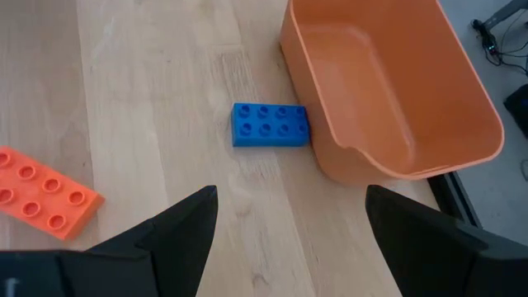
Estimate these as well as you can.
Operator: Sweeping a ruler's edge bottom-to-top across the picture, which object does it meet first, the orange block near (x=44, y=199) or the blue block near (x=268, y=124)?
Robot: the orange block
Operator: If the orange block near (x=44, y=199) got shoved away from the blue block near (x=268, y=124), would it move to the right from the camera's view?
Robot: no
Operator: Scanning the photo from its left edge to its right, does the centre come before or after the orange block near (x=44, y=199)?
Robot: after
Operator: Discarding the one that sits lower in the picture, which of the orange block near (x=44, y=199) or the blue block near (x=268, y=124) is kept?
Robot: the blue block
